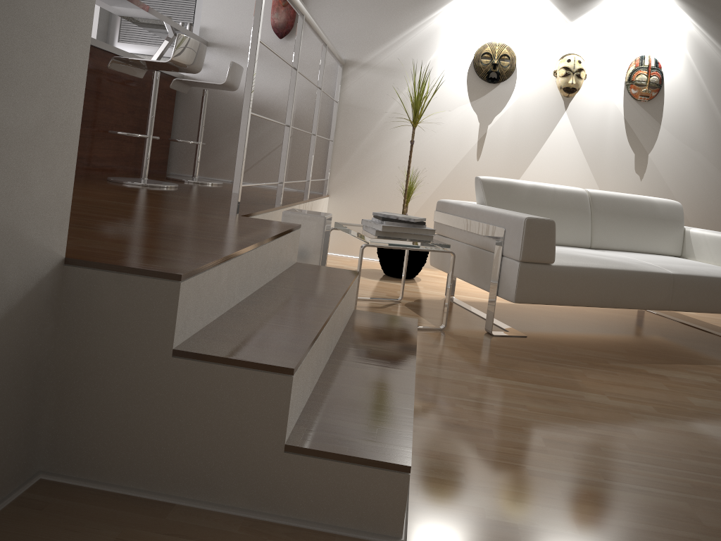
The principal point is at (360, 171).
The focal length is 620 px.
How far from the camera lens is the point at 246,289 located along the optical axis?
5.72ft

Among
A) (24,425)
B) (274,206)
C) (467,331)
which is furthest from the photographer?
(274,206)

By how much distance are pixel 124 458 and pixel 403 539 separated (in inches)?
22.7

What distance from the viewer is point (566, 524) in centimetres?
133

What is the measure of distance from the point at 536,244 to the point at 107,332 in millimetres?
1979

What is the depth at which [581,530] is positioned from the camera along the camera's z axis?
132 cm

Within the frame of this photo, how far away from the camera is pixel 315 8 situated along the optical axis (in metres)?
4.75

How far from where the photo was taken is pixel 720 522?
1.42 metres

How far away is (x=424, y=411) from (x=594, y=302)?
1.36 metres

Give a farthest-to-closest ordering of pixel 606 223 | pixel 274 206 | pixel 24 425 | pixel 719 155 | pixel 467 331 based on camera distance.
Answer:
pixel 719 155 > pixel 606 223 > pixel 274 206 > pixel 467 331 > pixel 24 425

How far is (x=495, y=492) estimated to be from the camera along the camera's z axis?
1432 millimetres

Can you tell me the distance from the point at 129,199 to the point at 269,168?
2.26 meters

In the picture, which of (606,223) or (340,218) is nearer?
(606,223)

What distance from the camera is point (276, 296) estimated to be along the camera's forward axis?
1810 millimetres

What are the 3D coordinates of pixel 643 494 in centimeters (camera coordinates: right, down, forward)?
(69, 79, 151)

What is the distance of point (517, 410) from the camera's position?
197cm

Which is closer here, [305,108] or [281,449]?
[281,449]

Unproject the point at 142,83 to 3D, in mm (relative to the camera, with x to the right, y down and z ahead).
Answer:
(-1493, -605, 4223)

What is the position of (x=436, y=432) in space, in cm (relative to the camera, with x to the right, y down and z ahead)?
(21, 73, 172)

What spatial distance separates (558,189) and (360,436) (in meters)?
2.60

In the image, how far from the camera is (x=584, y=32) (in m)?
4.55

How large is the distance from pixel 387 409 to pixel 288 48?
370 centimetres

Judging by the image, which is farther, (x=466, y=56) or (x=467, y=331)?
(x=466, y=56)
